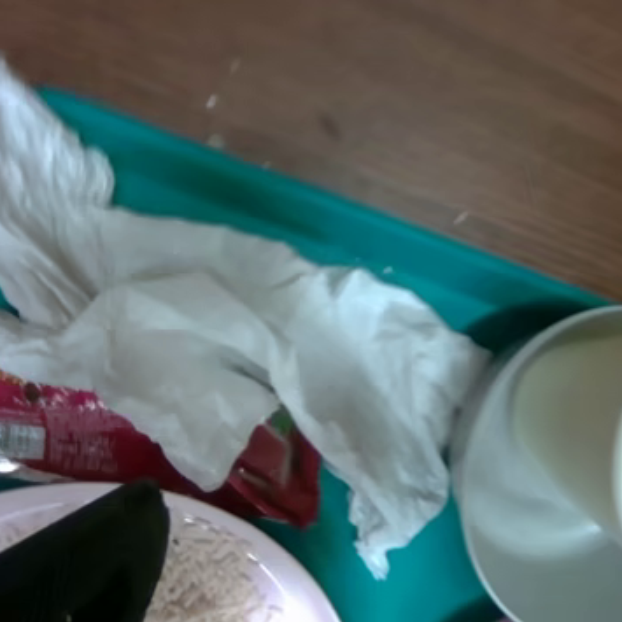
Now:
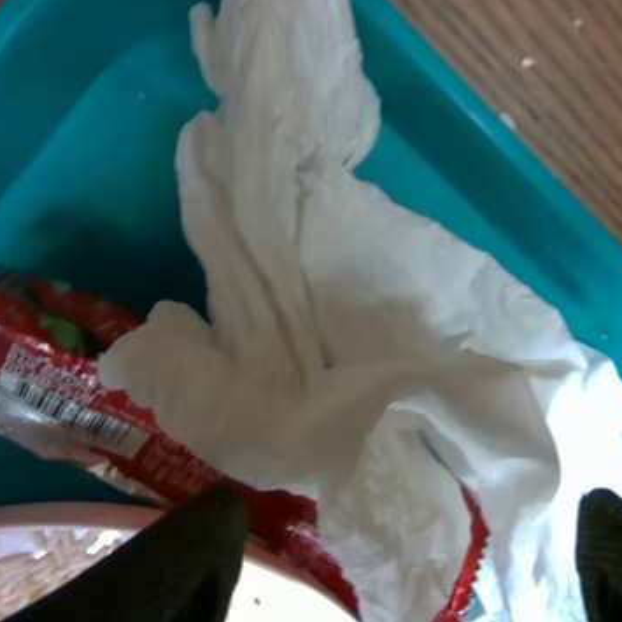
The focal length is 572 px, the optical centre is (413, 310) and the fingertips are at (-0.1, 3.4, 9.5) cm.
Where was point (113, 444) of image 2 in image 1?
[23, 450]
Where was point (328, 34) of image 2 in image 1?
[34, 127]
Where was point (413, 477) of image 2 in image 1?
[185, 363]
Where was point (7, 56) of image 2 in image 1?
out of view
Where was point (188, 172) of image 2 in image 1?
out of view
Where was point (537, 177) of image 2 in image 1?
[249, 173]
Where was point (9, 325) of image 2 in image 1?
out of view
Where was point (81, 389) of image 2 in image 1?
out of view
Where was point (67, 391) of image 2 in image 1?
out of view
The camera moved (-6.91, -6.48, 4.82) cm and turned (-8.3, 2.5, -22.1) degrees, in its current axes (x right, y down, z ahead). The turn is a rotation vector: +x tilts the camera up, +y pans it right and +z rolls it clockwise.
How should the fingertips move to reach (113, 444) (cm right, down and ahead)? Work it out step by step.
In image 1: (23, 450)
Lens distortion: small
Corrected for the turn = (23, 450) rotated by (8.3, -2.5, 22.1) degrees = (-21, 205)
Parallax in y = 205 - 444 = -239 px
Pixels from centre = 205 - 310 = -105 px
Depth = (focal length · move down - pixels from centre · move ahead) / parallax = (572 · (-6.48) - (-105) · 4.82) / (-239) = (-3706.56 - (-506.1)) / (-239) = -3200.46 / (-239) = 13.4 cm
Right of the camera = (x - centre x) · depth / focal length = (113 - 413) · 13.4 / 572 = -7.0 cm
Down from the camera = (y - centre y) · depth / focal length = (444 - 310) · 13.4 / 572 = 3.1 cm
Offset = (right, down, depth) - fingertips = (-7.0, 3.1, 13.4) - (-0.1, 3.4, 9.5) = (-6.9, -0.3, 3.9) cm
If I closed now, would that point be between the fingertips? no
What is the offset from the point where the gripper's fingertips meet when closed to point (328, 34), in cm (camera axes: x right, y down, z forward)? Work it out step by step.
In image 1: (34, 127)
Lens distortion: small
Corrected for the turn = (34, 127) rotated by (8.3, -2.5, 22.1) degrees = (91, -128)
Parallax in x = 91 - 328 = -237 px
Pixels from centre = 91 - 413 = -322 px
Depth = (focal length · move right - pixels from centre · move ahead) / parallax = (572 · (-6.91) - (-322) · 4.82) / (-237) = (-3952.52 - (-1552.04)) / (-237) = -2400.48 / (-237) = 10.1 cm
Right of the camera = (x - centre x) · depth / focal length = (328 - 413) · 10.1 / 572 = -1.5 cm
Down from the camera = (y - centre y) · depth / focal length = (34 - 310) · 10.1 / 572 = -4.9 cm
Offset = (right, down, depth) - fingertips = (-1.5, -4.9, 10.1) - (-0.1, 3.4, 9.5) = (-1.4, -8.3, 0.6) cm
If I closed now, would that point be between the fingertips? no
